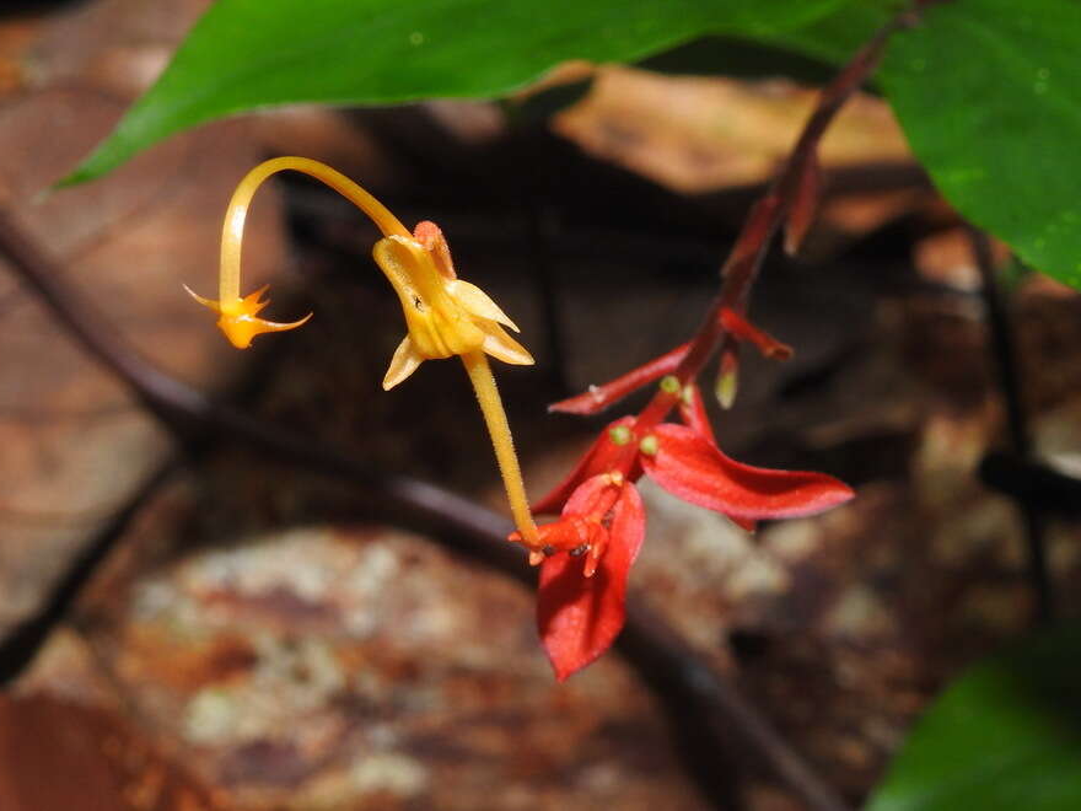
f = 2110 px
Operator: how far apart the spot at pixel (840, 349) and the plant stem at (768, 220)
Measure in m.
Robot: 0.108 meters
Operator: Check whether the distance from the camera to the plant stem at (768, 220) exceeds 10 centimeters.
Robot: Yes
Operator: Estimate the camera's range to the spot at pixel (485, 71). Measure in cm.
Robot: 17.7 centimeters
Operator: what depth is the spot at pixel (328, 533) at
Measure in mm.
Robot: 278 millimeters
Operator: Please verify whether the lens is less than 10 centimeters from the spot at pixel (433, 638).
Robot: No
